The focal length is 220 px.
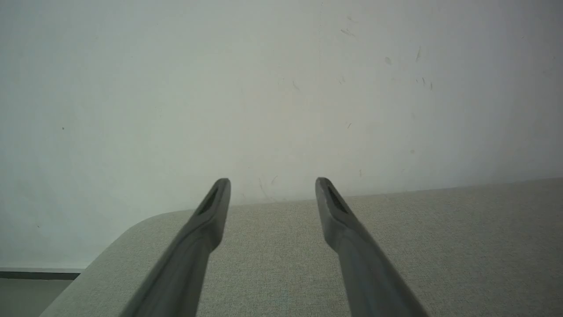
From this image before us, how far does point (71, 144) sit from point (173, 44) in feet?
1.276

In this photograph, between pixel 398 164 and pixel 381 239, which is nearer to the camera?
pixel 381 239

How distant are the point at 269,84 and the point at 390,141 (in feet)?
1.085

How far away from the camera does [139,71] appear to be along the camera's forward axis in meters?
0.473

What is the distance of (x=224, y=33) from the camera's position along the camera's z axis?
0.444 meters

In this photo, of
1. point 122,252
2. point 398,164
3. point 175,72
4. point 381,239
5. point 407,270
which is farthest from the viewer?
point 398,164

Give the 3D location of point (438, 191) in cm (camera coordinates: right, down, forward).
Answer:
(29.5, 7.6, 39.6)

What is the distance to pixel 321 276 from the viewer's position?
26.9 cm

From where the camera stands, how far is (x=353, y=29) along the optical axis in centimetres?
43.2

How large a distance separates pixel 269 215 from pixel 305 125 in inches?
9.00

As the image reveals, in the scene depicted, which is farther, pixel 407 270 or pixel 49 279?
pixel 49 279

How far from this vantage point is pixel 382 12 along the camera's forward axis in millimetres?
417

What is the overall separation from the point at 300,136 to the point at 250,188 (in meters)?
0.204

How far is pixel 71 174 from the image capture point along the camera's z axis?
1.874 feet

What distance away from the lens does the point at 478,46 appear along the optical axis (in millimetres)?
432

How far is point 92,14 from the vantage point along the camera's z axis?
0.429m

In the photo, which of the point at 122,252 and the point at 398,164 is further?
the point at 398,164

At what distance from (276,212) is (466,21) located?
0.547m

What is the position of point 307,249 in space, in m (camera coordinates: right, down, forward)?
(0.039, 0.145, 0.316)

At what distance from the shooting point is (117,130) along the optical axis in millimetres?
525

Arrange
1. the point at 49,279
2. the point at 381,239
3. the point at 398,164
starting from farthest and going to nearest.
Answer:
the point at 49,279 → the point at 398,164 → the point at 381,239

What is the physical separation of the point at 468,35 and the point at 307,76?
13.45 inches

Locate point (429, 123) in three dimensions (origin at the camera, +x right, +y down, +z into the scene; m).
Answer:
(0.359, -0.068, 0.512)
